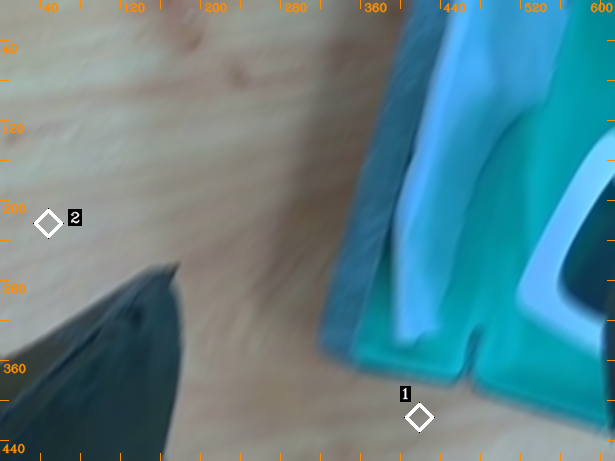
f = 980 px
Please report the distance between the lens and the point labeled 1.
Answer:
around 34.1 cm
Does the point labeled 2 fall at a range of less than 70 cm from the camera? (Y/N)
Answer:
Y
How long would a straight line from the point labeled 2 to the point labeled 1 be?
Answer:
around 14.2 cm
